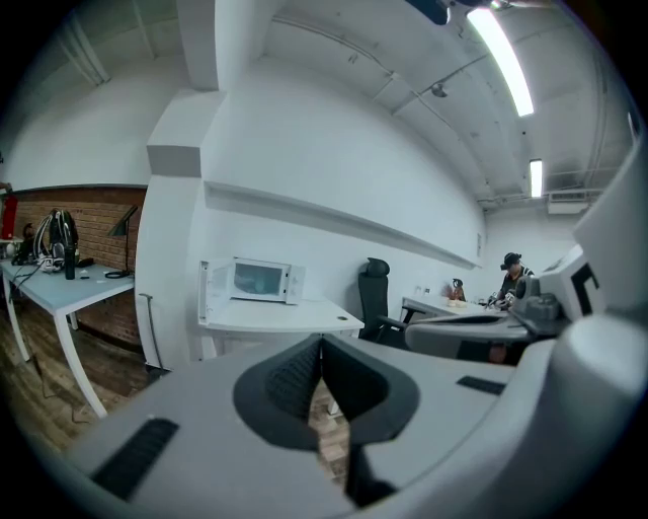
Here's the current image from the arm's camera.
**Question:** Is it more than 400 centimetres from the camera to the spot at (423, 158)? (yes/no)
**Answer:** No.

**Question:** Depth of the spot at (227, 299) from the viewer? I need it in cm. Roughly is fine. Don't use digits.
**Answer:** Seventy-five centimetres.

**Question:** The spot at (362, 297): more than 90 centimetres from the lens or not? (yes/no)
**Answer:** Yes.

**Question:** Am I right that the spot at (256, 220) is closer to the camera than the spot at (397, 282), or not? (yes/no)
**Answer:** Yes.

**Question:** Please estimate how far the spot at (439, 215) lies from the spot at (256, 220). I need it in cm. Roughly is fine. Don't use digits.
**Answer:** Two hundred twenty-eight centimetres.

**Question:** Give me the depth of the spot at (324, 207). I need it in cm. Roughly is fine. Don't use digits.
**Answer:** One hundred eighteen centimetres.

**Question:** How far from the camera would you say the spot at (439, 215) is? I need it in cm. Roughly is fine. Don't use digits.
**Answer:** One hundred eighty centimetres.

